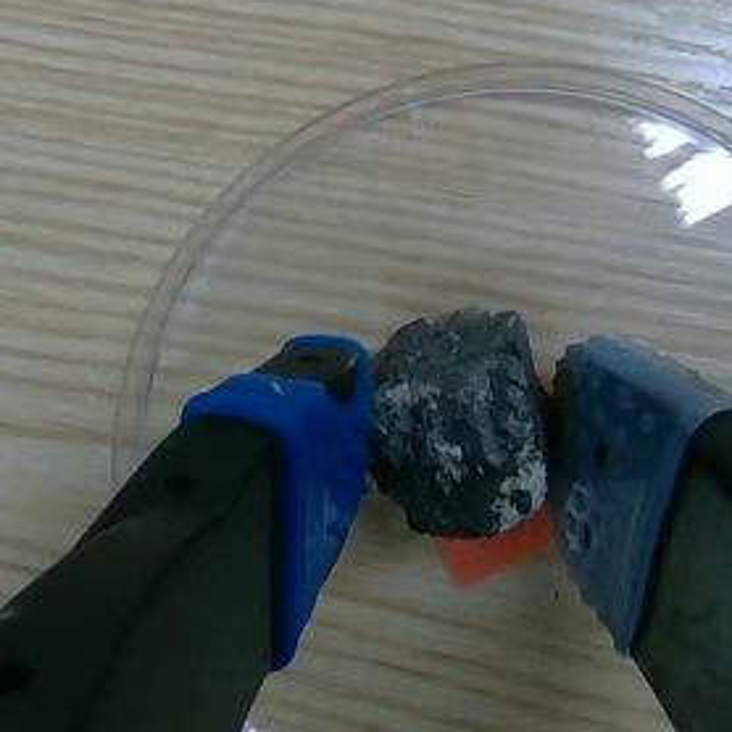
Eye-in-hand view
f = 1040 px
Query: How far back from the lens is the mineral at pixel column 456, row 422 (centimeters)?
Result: 12.9 cm
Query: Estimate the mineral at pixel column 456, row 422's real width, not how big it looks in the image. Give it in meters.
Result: 0.022 m
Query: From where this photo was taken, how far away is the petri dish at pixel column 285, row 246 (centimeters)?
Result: 13.2 cm
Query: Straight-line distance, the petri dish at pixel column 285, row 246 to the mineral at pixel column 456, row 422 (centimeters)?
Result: 3.1 cm
